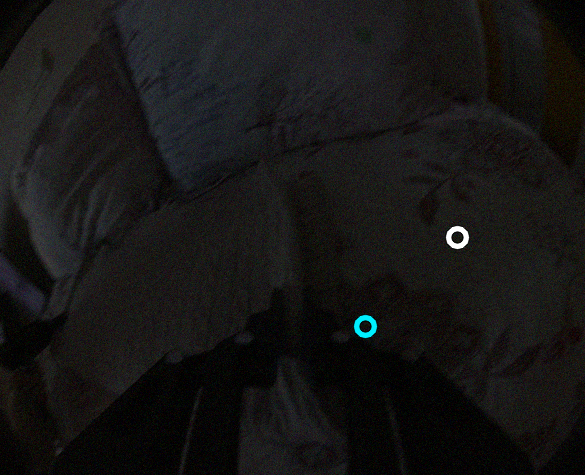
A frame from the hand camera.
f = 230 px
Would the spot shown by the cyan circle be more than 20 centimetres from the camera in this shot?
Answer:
No
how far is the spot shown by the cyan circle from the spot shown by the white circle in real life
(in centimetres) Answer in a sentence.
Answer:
The straight-line distance between the spot shown by the white circle and the spot shown by the cyan circle is 9.7 centimetres.
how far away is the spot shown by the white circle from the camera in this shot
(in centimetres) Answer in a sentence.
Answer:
The spot shown by the white circle appears at a camera distance of 13.6 centimetres.
